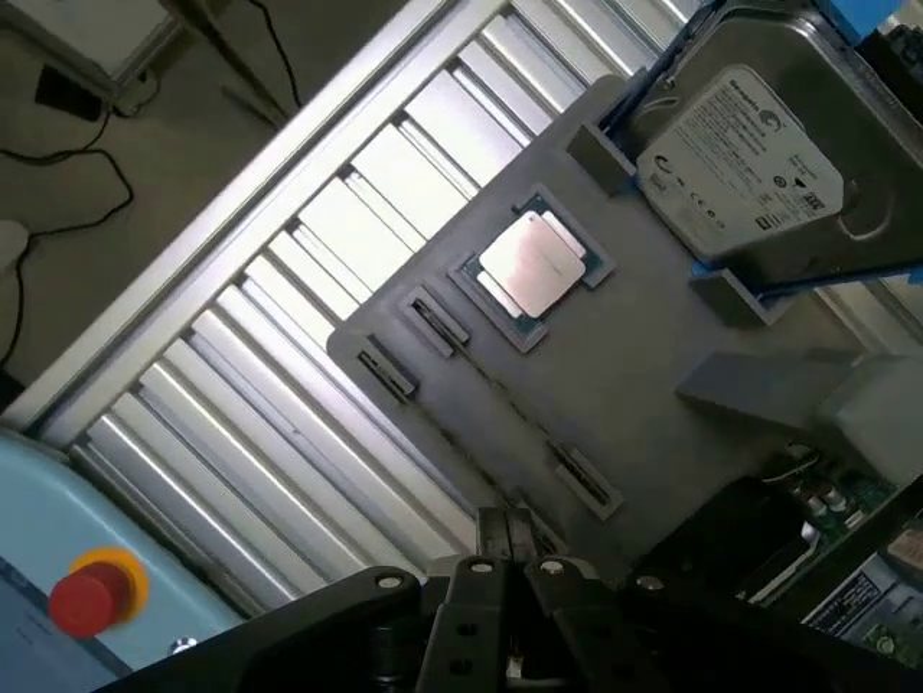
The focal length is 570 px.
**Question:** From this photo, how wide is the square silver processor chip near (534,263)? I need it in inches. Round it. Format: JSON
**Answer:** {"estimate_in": 2}

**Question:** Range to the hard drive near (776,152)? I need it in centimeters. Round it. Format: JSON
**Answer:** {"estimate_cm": 19}

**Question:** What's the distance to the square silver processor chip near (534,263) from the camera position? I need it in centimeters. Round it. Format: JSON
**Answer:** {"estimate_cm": 28}

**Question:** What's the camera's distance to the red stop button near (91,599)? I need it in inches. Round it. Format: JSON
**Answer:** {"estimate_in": 9}

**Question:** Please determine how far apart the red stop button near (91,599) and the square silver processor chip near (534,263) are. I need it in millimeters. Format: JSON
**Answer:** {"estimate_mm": 246}

